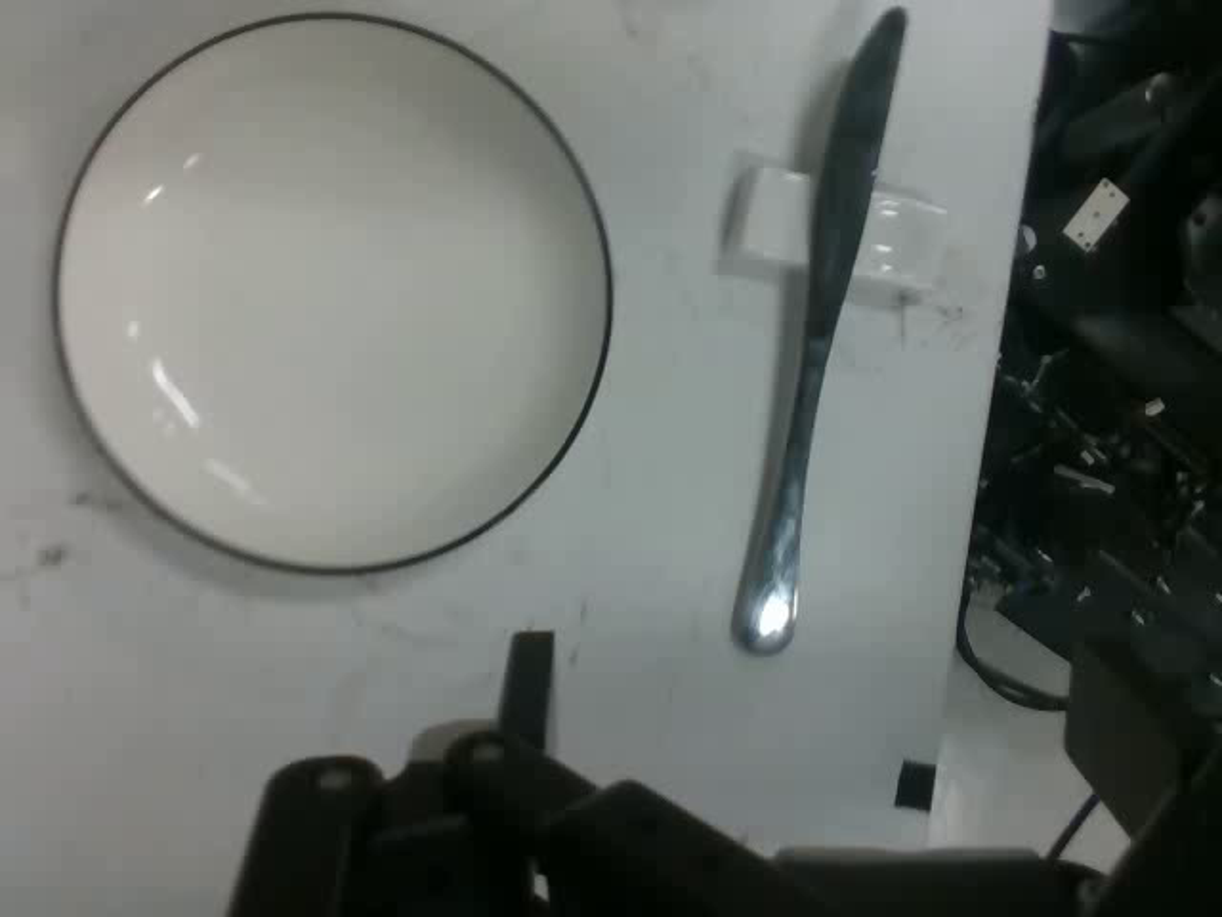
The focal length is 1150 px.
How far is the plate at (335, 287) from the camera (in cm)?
37.0
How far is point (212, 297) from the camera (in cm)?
39.4
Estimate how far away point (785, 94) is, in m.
0.41
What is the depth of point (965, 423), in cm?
42.7
